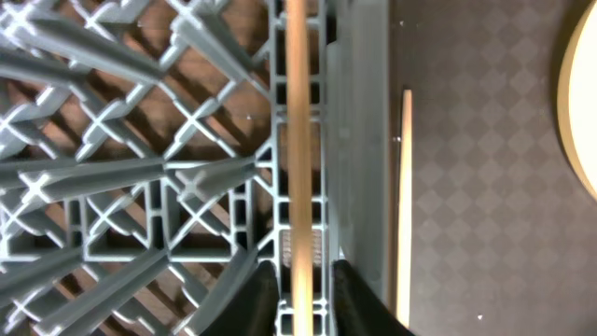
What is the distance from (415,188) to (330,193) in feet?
0.180

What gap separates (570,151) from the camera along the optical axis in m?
0.172

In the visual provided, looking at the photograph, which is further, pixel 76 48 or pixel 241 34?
pixel 241 34

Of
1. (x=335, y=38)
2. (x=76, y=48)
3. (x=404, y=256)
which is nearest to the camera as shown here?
(x=76, y=48)

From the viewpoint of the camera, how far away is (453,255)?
0.185 m

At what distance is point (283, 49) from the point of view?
168 millimetres

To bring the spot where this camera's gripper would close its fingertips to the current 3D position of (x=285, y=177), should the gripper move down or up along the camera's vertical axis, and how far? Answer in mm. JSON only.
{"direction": "up", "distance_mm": 28}

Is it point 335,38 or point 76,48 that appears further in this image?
point 335,38

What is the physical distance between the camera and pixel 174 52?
0.556 feet

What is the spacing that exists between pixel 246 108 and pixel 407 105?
95mm

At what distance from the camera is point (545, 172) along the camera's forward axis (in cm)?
17.9

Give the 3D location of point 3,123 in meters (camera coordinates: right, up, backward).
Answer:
(-0.163, 0.025, -0.164)

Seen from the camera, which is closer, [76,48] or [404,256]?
[76,48]

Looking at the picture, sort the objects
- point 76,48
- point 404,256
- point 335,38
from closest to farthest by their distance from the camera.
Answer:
point 76,48 → point 335,38 → point 404,256

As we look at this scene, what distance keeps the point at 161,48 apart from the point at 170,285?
14.8 cm

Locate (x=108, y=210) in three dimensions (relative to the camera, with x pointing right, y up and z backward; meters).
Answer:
(-0.107, -0.023, -0.167)

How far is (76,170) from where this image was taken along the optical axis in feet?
0.362

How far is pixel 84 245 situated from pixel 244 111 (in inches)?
4.88

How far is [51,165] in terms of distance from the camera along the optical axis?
170 mm

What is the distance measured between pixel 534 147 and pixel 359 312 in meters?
0.178

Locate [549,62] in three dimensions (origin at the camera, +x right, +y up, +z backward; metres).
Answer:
(0.145, 0.062, -0.174)

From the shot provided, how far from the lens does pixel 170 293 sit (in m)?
0.195

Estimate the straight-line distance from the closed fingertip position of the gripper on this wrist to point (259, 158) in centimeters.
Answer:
8.7

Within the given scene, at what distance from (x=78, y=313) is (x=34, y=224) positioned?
0.097 meters

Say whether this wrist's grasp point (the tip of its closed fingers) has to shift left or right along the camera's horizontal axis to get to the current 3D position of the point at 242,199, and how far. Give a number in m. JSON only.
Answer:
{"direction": "left", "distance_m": 0.033}

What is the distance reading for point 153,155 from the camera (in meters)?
0.179

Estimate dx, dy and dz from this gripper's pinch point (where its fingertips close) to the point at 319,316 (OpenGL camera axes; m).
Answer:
(0.012, -0.055, -0.085)
